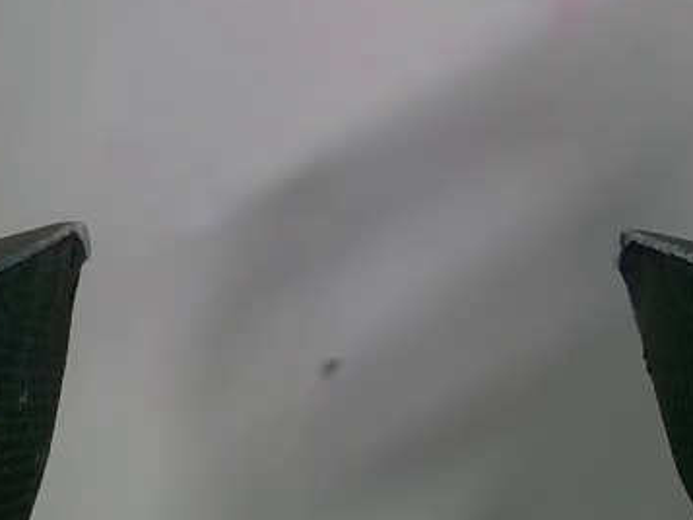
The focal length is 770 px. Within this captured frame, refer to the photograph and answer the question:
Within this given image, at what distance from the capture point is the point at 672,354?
3.58 inches

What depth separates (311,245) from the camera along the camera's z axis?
158 millimetres

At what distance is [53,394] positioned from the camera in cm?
8.7

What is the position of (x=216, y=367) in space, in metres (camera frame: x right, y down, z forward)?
(-0.025, 0.021, 0.149)

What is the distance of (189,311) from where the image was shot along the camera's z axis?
15.5 centimetres

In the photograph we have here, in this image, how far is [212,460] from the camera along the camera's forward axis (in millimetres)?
140

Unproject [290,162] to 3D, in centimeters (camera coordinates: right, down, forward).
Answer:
(-1.2, -2.1, 16.6)

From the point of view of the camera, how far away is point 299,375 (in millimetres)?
147

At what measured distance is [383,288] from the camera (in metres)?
0.150

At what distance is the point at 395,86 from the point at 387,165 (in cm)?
1.9

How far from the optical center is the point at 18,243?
0.086m

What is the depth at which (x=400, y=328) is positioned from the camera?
14.6 centimetres

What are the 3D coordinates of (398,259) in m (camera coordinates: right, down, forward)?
(0.010, 0.000, 0.152)
